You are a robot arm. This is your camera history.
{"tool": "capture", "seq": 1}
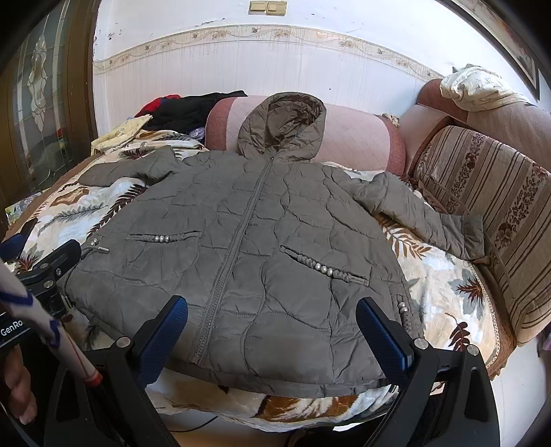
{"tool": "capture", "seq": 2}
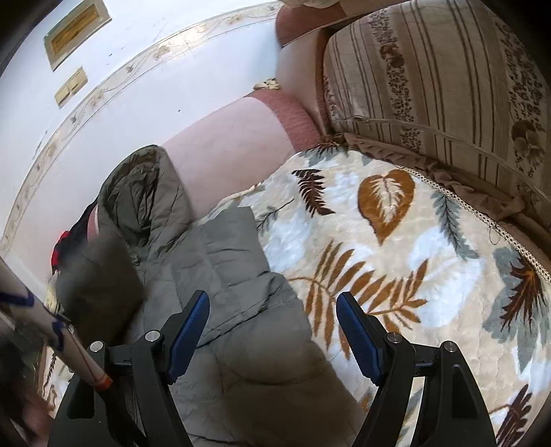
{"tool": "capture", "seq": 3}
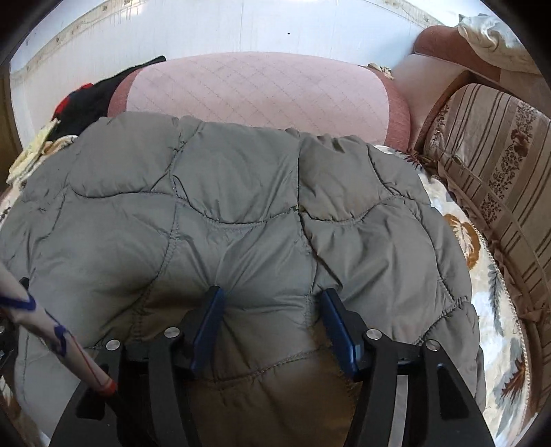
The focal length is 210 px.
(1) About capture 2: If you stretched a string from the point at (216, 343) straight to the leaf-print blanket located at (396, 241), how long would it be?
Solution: 10.0 in
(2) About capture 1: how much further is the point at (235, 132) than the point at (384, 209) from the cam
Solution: 11.3 in
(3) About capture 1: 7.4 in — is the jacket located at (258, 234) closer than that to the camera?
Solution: No
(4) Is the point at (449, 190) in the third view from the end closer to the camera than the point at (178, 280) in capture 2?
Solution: No
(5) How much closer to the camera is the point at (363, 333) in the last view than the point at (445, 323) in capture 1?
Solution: 6.8 in
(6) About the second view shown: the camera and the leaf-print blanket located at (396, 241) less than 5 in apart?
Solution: No
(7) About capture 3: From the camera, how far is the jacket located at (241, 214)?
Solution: 4.9 in
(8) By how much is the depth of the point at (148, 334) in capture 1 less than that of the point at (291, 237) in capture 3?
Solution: 1.9 in
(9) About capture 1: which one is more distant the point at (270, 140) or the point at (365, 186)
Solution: The point at (270, 140)
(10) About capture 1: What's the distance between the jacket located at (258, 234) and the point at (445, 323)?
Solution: 14.0 in
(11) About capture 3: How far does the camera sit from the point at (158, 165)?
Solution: 4.8 in
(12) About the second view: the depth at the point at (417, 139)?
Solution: 11.7 in
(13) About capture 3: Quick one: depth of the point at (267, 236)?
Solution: 4.7 in
